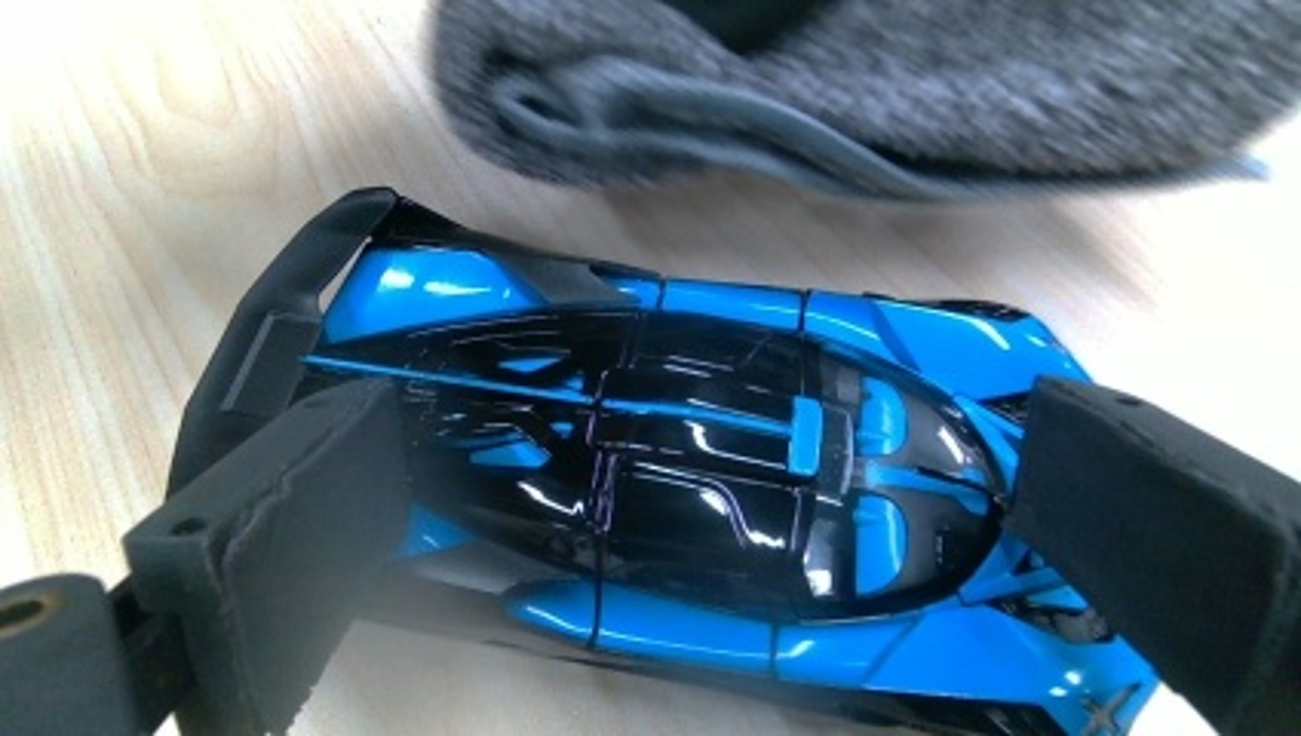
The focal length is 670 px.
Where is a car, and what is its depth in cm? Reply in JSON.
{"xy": [710, 455], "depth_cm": 9.1}
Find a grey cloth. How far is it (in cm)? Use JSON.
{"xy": [915, 99], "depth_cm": 10.3}
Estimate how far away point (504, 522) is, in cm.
9.3
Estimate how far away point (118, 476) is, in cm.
12.9
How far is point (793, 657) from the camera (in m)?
0.088
